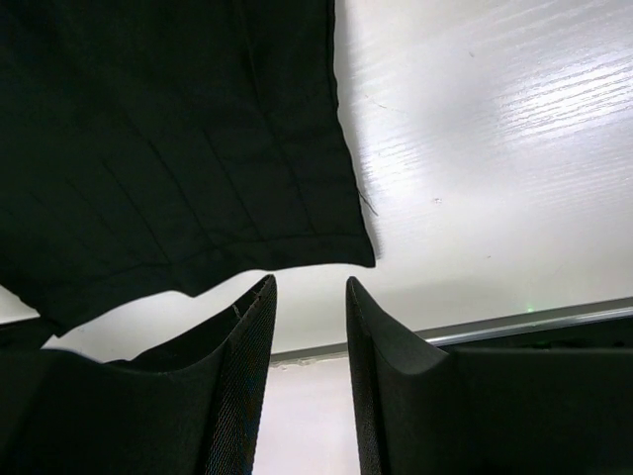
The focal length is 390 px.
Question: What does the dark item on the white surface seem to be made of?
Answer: It seems to be made of woven fabric.

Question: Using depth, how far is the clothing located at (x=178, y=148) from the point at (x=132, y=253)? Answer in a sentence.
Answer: The direct distance between the clothing located at (x=178, y=148) and the point at (x=132, y=253) works out to 4.7 inches.

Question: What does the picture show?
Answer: A black gripper's two fingers are near the edge of a dark piece of cloth lying on a glossy white surface.

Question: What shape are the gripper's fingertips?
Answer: Tapered and pointed

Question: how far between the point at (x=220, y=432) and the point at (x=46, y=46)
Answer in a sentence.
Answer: The real-world distance between the point at (x=220, y=432) and the point at (x=46, y=46) is approximately 9.9 inches.

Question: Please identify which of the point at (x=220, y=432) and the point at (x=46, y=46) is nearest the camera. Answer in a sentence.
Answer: Between the point at (x=220, y=432) and the point at (x=46, y=46), the lens is nearest to the point at (x=220, y=432).

